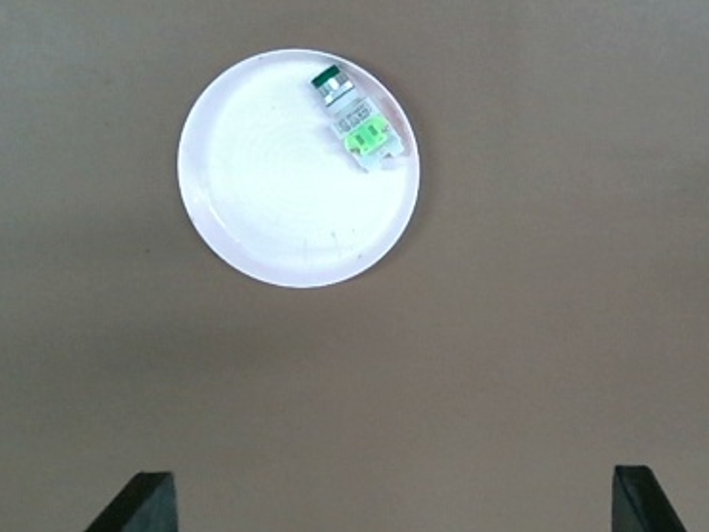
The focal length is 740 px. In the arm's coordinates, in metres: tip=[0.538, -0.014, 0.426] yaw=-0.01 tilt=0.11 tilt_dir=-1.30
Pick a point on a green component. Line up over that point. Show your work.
Green component: pixel (366, 140)
Spot straight below the gripper: (417, 185)
Offset right in the picture ≈ -0.036 m
Offset up in the picture ≈ 0.038 m
Picture right, in the arm's axes = (cos(yaw), sin(yaw)) = (cos(-0.01), sin(-0.01)) = (1.000, -0.010)
Picture up, in the arm's axes = (-sin(yaw), cos(yaw)) = (0.010, 1.000)
Move = offset right × picture right + offset up × picture up = -0.036 × (1.000, -0.010) + 0.038 × (0.010, 1.000) = (-0.036, 0.038) m
New position = tip + move = (0.538, -0.014) + (-0.036, 0.038) = (0.502, 0.024) m
Distance to move = √((-0.036)² + 0.038²) = 0.052 m
Lined up before moving (within 0.02 m)? 0.052 ≥ 0.02, so no
